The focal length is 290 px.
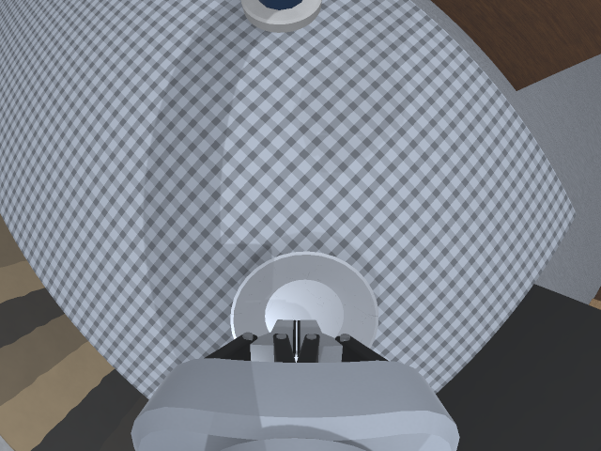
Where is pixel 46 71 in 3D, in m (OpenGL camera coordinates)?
(-0.365, 0.221, -0.264)

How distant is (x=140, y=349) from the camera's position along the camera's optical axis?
0.299m

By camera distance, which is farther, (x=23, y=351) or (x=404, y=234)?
(x=23, y=351)

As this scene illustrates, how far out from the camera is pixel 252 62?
0.895ft

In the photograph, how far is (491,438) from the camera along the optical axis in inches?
15.19

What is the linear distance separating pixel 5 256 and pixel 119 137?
1.934 ft

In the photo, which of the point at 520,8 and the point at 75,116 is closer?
the point at 75,116

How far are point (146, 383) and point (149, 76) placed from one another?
377 mm

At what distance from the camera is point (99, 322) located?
0.295 meters

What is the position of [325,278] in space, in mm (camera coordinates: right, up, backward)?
(25, -53, -286)

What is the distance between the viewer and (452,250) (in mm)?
294

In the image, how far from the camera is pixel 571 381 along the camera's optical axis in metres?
0.324

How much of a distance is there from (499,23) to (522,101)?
1.470ft

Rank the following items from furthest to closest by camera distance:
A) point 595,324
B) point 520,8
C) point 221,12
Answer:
point 520,8 > point 595,324 > point 221,12

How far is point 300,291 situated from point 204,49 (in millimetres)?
283

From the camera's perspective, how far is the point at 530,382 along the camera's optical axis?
16.19 inches

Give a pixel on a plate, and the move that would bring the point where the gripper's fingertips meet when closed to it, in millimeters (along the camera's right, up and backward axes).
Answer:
[306, 297], offset (8, -18, -142)

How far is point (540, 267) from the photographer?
299mm
